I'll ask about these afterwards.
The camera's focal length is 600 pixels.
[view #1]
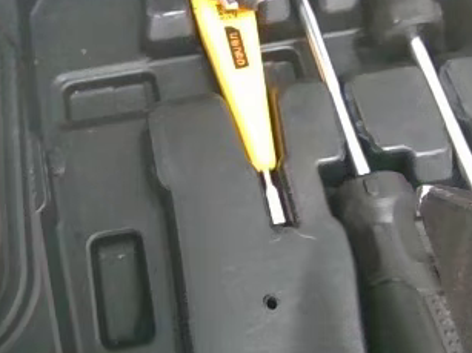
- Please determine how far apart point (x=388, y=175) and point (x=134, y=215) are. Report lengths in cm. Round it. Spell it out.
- seven centimetres
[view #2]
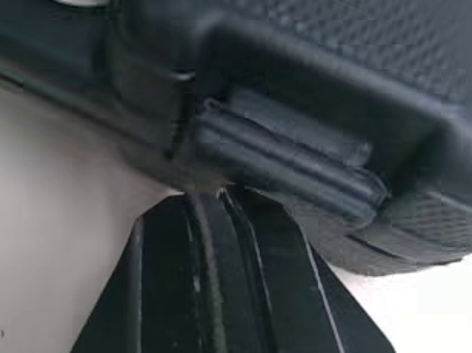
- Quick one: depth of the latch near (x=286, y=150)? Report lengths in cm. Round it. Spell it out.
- seven centimetres
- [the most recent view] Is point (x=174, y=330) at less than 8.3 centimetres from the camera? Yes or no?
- yes
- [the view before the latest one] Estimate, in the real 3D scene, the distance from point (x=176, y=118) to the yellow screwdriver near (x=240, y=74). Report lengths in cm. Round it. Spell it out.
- two centimetres
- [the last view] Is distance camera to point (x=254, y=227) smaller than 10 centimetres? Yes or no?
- yes
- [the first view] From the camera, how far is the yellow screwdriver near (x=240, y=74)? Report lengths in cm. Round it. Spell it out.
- seventeen centimetres
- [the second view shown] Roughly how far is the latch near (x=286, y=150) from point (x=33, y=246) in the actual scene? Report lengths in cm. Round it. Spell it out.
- six centimetres
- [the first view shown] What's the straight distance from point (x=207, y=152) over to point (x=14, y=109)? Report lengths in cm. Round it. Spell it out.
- five centimetres
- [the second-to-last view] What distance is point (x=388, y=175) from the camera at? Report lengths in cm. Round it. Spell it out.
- sixteen centimetres
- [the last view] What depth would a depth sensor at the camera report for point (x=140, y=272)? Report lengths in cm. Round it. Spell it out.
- seven centimetres
